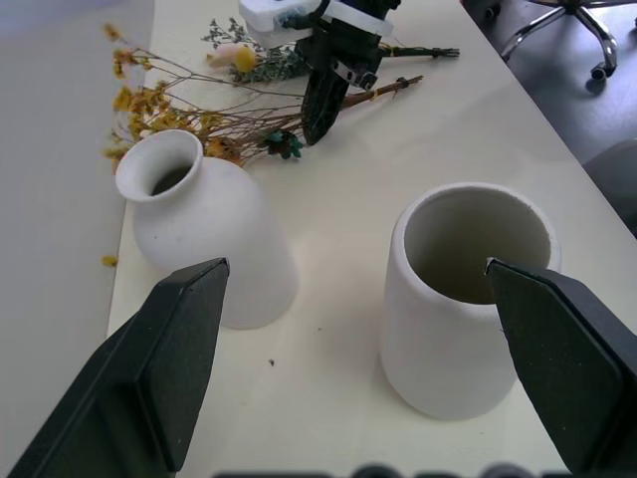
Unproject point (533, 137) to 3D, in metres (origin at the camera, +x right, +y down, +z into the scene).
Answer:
(0.179, -0.087, 0.323)

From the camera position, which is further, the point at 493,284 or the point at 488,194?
the point at 488,194

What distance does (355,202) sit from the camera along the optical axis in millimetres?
325

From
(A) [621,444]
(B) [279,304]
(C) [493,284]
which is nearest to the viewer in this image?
(A) [621,444]

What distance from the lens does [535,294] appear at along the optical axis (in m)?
0.081

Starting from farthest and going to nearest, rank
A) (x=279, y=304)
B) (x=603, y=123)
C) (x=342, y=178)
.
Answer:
(x=603, y=123), (x=342, y=178), (x=279, y=304)

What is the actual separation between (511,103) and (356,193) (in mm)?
165

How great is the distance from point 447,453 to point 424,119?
0.271 metres

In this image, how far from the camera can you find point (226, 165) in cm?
22.2

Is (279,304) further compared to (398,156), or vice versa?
(398,156)

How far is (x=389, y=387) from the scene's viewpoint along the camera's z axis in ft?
0.803

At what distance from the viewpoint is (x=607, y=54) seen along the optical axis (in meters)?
1.293

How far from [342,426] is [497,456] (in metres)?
0.087

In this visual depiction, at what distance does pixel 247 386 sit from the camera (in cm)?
26.4

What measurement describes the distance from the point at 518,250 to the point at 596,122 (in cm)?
132.8

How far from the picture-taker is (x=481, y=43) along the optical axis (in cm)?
39.8

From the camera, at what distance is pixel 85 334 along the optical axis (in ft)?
1.022

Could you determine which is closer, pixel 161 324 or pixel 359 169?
pixel 161 324

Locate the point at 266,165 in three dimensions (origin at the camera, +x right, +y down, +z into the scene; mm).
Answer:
(-49, -71, 367)

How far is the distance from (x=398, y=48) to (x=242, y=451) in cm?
39.4

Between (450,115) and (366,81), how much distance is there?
0.358 feet

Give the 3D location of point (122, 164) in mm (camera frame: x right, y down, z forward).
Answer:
(-100, -40, 199)

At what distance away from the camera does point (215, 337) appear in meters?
0.092
